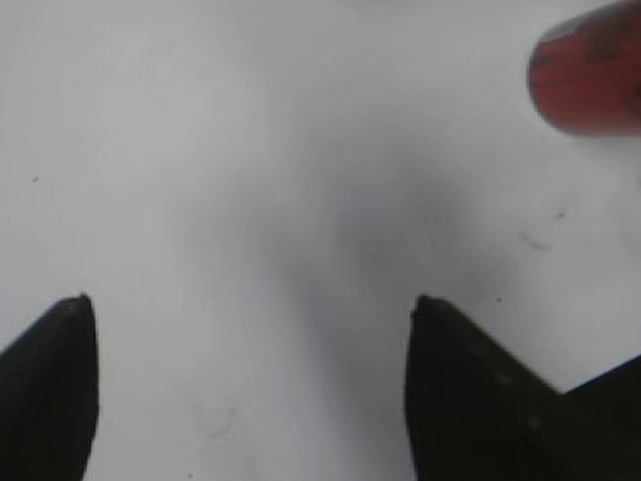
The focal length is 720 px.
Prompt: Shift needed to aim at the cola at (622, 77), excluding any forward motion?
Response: 132 mm to the right, 8 mm up

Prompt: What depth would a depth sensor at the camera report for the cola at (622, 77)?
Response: 255 mm

